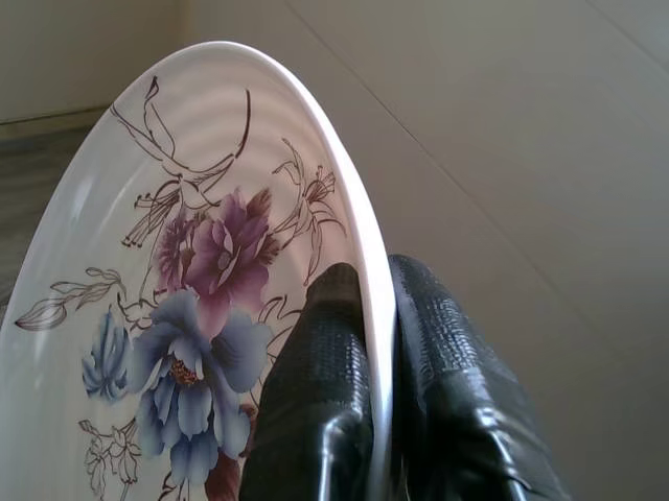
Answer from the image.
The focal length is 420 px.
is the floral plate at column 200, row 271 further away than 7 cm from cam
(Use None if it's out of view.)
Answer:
Yes
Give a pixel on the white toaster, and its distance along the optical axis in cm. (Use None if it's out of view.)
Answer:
None
